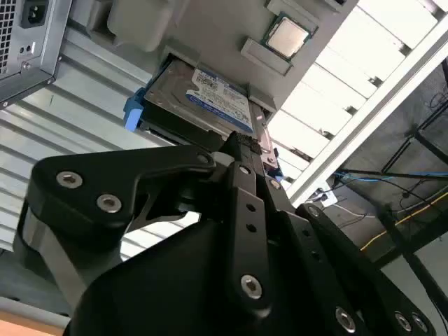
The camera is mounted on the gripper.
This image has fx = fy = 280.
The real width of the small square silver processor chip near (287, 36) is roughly 0.036 m.
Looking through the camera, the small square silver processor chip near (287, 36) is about 0.273 m away.
